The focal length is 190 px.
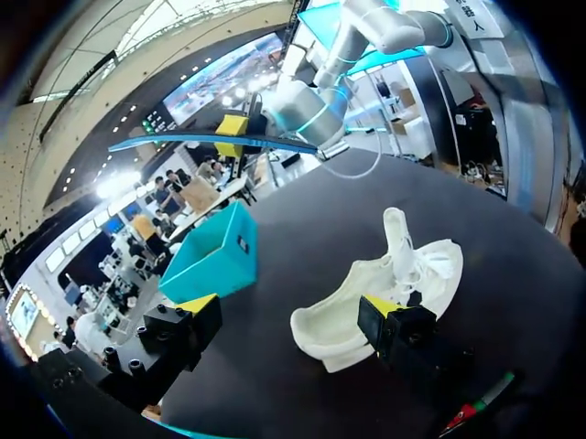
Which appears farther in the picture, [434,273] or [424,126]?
[424,126]

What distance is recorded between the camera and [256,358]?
1.007 ft

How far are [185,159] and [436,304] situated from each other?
23.882 ft

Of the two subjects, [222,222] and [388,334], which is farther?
[222,222]

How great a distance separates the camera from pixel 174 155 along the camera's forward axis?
5648 millimetres

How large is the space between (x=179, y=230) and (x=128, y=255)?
11.827 feet

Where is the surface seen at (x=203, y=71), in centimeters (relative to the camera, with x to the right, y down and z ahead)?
(-284.4, -496.1, 435.1)

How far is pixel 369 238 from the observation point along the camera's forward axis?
0.425 metres

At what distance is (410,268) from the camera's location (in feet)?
0.616

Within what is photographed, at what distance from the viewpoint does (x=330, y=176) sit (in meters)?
0.849

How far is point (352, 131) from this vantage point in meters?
4.545

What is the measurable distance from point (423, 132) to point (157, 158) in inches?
291.26

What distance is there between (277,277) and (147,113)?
7394mm

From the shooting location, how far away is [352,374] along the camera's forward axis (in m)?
0.210

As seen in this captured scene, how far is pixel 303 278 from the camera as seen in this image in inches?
17.17

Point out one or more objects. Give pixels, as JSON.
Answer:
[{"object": "shoe", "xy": [390, 278]}]

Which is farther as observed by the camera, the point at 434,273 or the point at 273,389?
the point at 273,389

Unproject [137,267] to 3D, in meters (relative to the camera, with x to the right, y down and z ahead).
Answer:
(-4.026, 1.139, 3.820)
